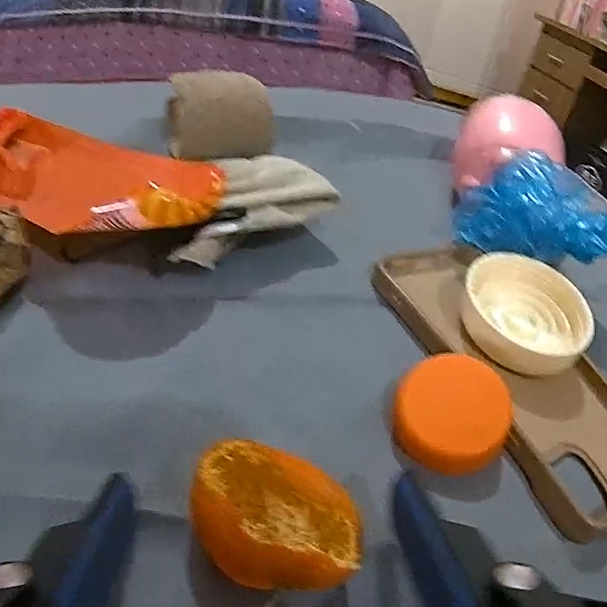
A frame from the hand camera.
From where this photo was taken, how far away is the orange cap at (x=450, y=414)?
[A] 0.216 m
[B] 0.144 m
Answer: [B]
From where this photo was taken, how far away is the phone case at (x=561, y=426)?
[A] 0.906 m
[B] 0.165 m
[C] 0.291 m
[D] 0.514 m
Answer: [B]
From where this photo was taken, how far away is the pink mug at (x=506, y=133)?
[A] 0.235 m
[B] 0.448 m
Answer: [A]
From where this photo was taken, how far away is the half orange peel at (x=273, y=516)?
[A] 0.053 m
[B] 0.104 m
[C] 0.205 m
Answer: [B]
From where this photo was taken, how far away is the cardboard roll at (x=217, y=114)?
[A] 0.391 m
[B] 0.227 m
Answer: [B]
From where this photo was taken, how far away is the bowl at (x=525, y=311)?
[A] 0.190 m
[B] 0.051 m
[C] 0.099 m
Answer: [A]
How far off is the orange wrapper at (x=95, y=181) from whoever took this picture?
[A] 0.324 m
[B] 0.189 m
Answer: [B]
Planning a pinch grasp on the half orange peel at (x=273, y=516): how wide is it?
[A] 0.039 m
[B] 0.082 m
Answer: [A]
